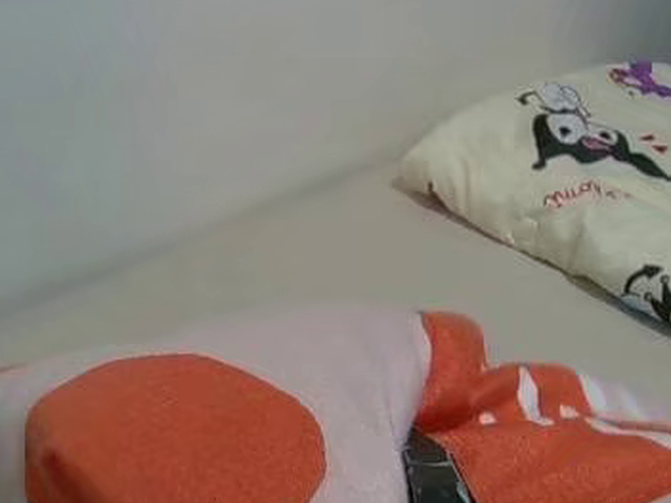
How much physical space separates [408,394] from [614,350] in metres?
0.786

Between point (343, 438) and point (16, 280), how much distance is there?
870 mm

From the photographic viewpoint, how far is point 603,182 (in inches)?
41.16

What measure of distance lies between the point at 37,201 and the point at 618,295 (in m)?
0.665

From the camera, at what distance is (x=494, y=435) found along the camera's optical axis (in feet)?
0.408

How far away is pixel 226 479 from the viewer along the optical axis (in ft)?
0.245

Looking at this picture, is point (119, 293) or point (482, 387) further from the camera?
point (119, 293)

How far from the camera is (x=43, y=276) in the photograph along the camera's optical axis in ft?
2.934

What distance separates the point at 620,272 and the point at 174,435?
0.888m

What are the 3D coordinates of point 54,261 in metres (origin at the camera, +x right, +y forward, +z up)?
(-0.328, 0.895, -0.011)

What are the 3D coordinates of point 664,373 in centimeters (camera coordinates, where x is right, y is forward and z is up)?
(33.9, 80.8, -12.7)

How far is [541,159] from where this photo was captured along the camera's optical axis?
3.577 feet

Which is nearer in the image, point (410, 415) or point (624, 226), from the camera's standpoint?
point (410, 415)

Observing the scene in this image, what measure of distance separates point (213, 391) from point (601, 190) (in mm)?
990

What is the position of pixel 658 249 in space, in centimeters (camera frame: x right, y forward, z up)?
(36.8, 90.4, 0.1)

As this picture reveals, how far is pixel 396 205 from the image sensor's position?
3.593 feet

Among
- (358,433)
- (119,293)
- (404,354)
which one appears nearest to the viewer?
(358,433)

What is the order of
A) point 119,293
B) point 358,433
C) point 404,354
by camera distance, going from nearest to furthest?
point 358,433 < point 404,354 < point 119,293

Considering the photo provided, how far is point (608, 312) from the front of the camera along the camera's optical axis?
89.5 centimetres

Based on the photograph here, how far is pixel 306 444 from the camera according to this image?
81 mm

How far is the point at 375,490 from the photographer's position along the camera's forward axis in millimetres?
78

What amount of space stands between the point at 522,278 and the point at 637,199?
197 mm

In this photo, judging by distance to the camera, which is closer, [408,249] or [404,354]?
[404,354]
